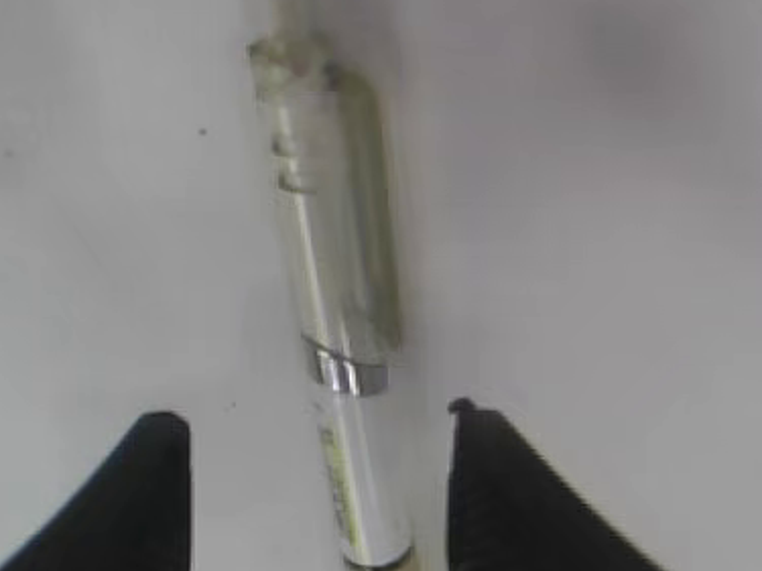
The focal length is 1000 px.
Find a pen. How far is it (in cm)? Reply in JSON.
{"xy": [322, 116], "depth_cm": 13.2}
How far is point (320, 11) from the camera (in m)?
0.13
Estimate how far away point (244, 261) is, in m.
0.15
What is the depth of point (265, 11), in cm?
13.3
